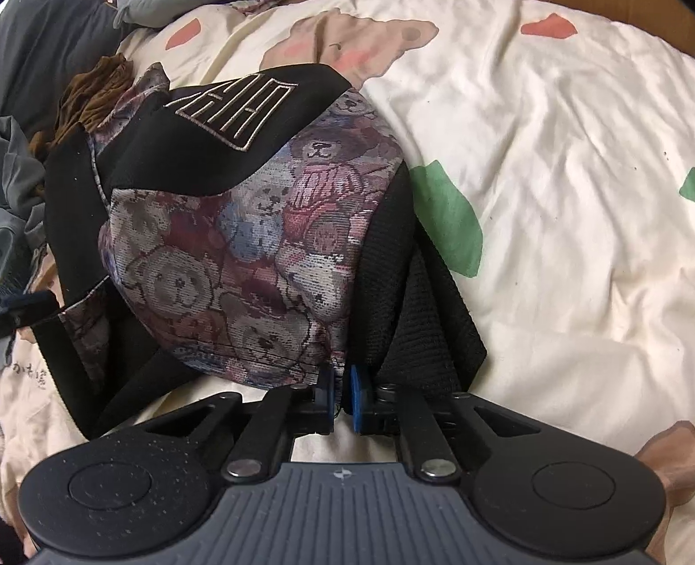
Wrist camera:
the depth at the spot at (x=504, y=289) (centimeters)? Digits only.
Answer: 15.3
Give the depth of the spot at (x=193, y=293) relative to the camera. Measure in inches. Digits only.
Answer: 5.9
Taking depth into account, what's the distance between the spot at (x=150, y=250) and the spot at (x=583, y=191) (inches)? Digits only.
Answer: 9.5
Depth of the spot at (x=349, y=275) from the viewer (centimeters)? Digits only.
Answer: 12.5
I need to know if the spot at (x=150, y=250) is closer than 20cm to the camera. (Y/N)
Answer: Y
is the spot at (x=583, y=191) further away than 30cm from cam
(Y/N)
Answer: N
